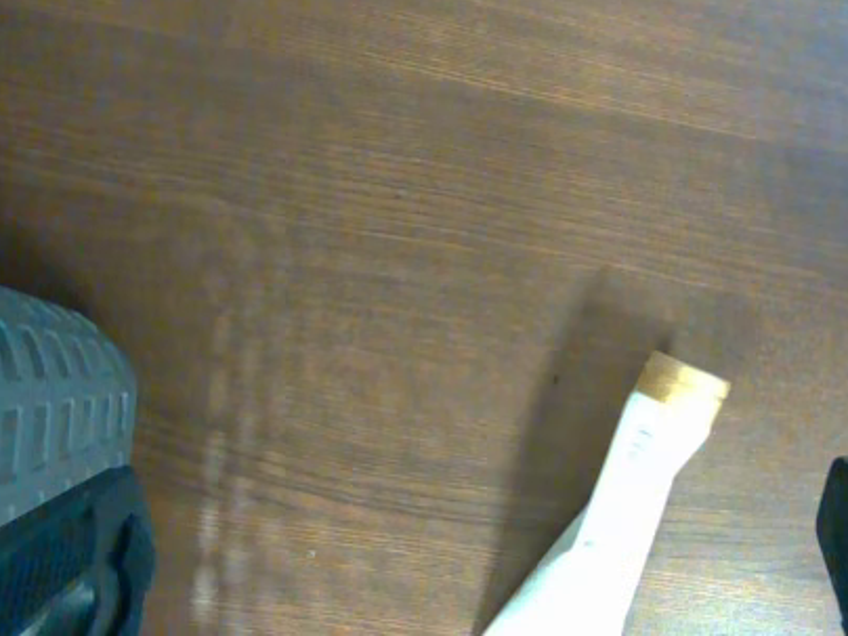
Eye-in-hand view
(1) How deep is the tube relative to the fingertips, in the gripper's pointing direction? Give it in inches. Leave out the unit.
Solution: 8.1
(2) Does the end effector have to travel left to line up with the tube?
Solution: No.
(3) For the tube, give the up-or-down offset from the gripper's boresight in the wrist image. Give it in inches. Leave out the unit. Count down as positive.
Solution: 11.3
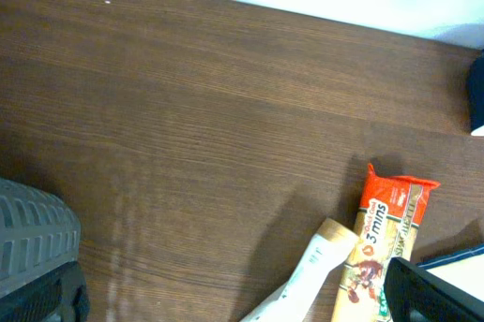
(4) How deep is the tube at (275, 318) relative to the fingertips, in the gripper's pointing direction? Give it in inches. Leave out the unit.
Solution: 7.3
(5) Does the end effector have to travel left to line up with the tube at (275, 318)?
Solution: No.
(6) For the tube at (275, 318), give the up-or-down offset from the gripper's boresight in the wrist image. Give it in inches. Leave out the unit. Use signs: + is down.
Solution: 10.3
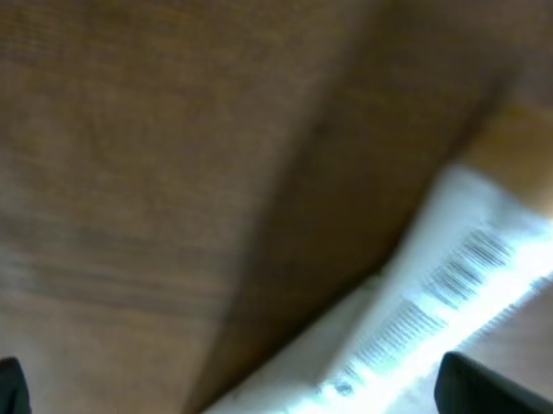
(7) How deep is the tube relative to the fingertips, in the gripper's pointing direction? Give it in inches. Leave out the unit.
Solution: 1.9
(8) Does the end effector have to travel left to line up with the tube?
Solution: No.
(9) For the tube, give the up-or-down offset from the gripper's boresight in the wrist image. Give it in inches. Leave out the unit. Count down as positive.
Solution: -1.1
